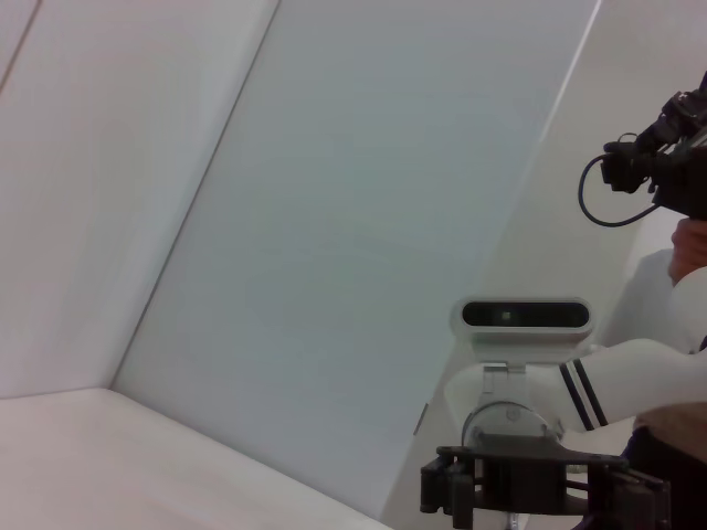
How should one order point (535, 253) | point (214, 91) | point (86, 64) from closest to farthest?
1. point (86, 64)
2. point (214, 91)
3. point (535, 253)

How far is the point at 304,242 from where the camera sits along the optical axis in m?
0.844

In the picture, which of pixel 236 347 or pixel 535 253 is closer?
pixel 236 347

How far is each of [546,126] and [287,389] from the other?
0.448 m

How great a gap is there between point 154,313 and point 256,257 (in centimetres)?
15.3

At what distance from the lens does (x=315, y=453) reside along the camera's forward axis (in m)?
0.826

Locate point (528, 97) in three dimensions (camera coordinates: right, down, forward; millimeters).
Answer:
(220, -207, 819)

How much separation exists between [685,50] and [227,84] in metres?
1.569

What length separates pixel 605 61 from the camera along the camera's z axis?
1.926 metres

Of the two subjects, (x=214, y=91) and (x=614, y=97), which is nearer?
(x=214, y=91)

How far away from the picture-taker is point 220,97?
845 mm

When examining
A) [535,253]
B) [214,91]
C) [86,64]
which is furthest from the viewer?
[535,253]

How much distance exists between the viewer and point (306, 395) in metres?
0.830

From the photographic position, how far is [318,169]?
2.783 ft

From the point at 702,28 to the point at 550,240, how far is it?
0.745m

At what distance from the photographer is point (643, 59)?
1.912m

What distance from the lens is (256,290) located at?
0.851m

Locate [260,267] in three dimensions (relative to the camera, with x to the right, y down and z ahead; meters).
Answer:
(-0.109, 0.000, 0.852)

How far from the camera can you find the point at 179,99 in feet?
2.501

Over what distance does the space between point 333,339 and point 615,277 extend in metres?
1.225

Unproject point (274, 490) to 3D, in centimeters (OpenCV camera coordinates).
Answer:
(-8.0, 24.8, 75.3)

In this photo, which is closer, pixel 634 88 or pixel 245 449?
pixel 245 449

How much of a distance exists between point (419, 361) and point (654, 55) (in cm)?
152.6
